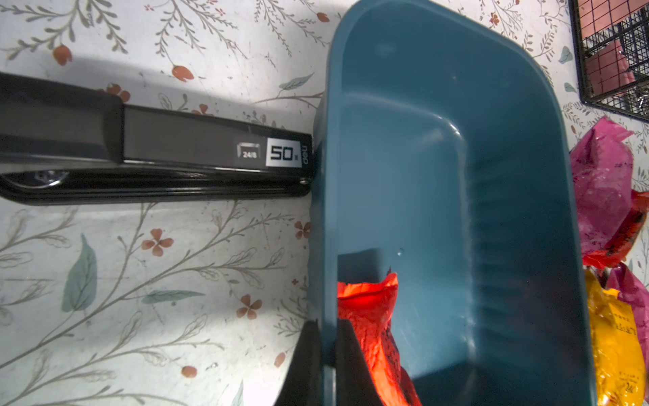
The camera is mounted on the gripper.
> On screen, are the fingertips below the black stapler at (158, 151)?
yes
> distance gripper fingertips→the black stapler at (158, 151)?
roughly 3.8 in
